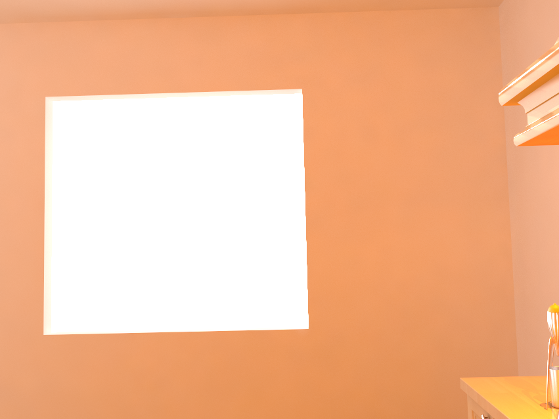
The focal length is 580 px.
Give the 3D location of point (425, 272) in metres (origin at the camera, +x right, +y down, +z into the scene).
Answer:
(0.81, 0.35, 3.22)

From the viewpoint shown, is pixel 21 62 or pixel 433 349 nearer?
pixel 433 349

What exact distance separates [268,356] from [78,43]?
2110 millimetres

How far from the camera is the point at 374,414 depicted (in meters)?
3.18

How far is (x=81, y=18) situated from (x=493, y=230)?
8.66ft

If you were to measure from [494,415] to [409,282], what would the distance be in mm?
1599

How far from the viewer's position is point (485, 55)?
3.29 meters

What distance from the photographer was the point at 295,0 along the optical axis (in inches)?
125

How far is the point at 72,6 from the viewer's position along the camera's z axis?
322 centimetres

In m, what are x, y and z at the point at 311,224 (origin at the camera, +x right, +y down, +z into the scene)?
(0.18, 0.08, 3.27)

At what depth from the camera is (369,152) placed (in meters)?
3.29

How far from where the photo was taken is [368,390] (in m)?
3.19

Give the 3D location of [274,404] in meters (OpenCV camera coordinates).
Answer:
(-0.02, 1.07, 3.21)

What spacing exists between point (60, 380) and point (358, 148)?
6.94ft

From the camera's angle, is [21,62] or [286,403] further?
[21,62]

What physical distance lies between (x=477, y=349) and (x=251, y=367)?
125 centimetres

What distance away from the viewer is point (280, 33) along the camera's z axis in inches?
132

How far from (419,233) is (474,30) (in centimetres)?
121

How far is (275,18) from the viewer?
3.37 m

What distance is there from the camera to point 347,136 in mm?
3300
